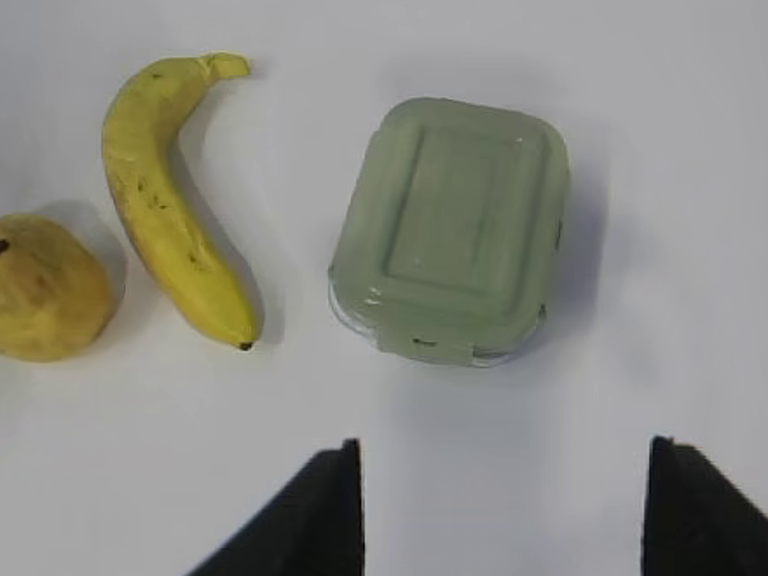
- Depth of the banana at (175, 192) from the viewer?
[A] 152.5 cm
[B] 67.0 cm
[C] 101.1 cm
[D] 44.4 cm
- D
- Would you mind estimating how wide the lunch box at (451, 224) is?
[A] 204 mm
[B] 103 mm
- B
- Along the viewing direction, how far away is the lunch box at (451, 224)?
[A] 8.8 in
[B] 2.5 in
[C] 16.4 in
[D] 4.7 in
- C
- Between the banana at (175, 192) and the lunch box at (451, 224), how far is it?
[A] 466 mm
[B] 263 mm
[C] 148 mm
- C
